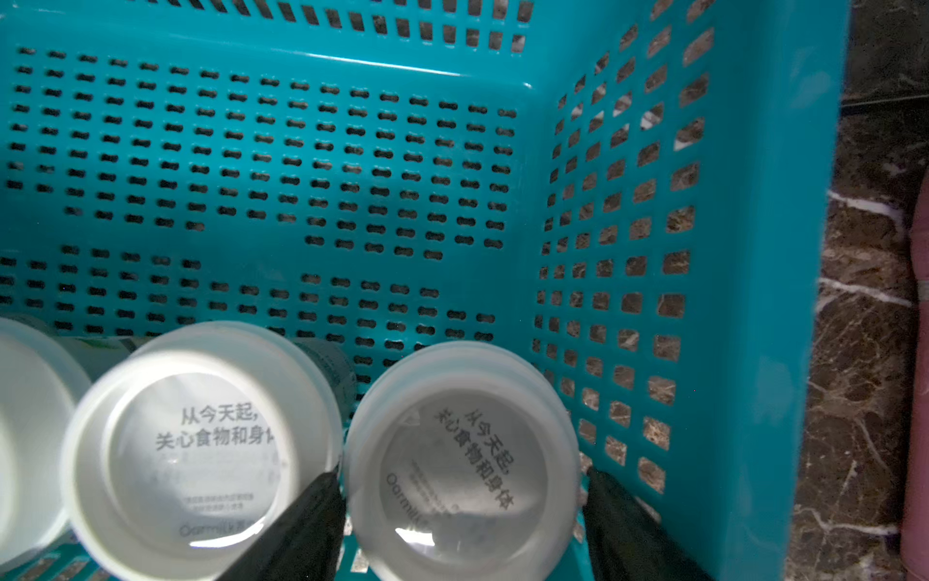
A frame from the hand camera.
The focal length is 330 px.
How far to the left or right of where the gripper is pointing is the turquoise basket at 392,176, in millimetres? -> Just about 36 mm left.
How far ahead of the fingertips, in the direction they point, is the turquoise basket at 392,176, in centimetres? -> The turquoise basket at 392,176 is 11.3 cm ahead.
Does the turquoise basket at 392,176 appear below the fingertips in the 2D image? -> No.
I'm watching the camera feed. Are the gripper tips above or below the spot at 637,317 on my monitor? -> In the image, the gripper tips are below the spot at 637,317.
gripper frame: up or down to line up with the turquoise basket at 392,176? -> It's up in the gripper's frame.
